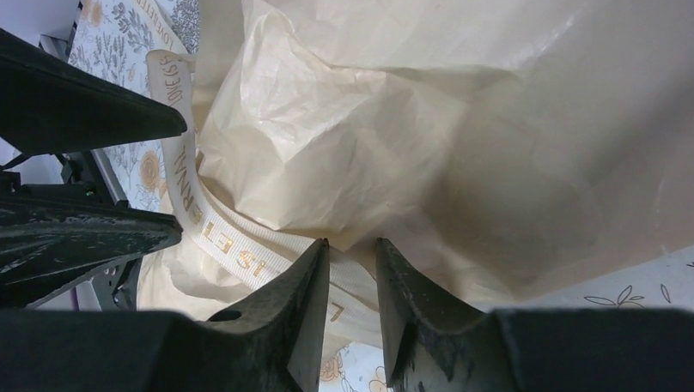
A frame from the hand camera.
[request] is the surface at (200, 106) more distant from the lens than the surface at (144, 119)
(Y/N)
[reply] Y.
[request] What is the distance between the camera and the surface at (301, 196) (cm)?
[reply] About 13 centimetres.
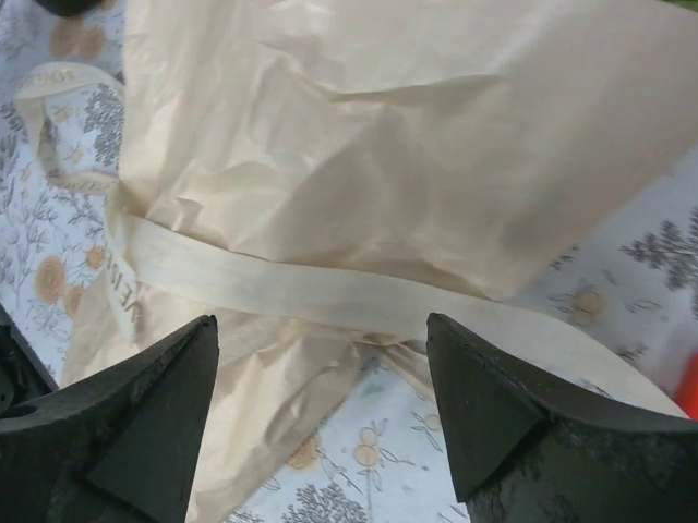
[request] What is the distance between the camera and the surface at (281, 71) (cm)?
[reply] About 16 centimetres.
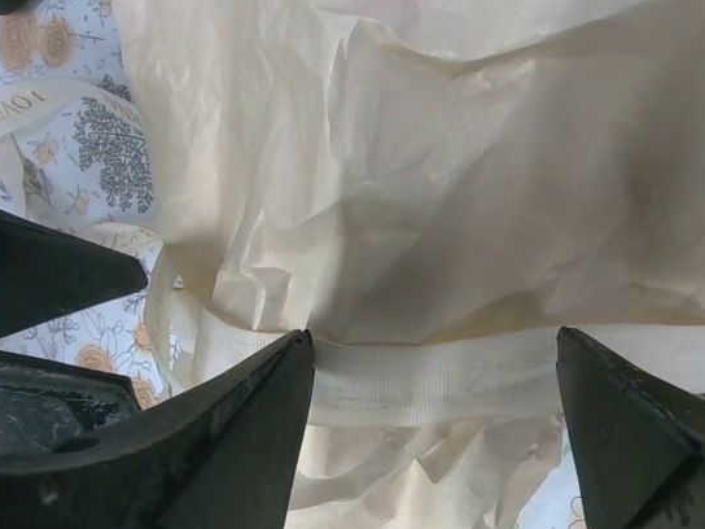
[request] What is the distance between the camera and the surface at (346, 492) (cm)?
[reply] About 17 centimetres.
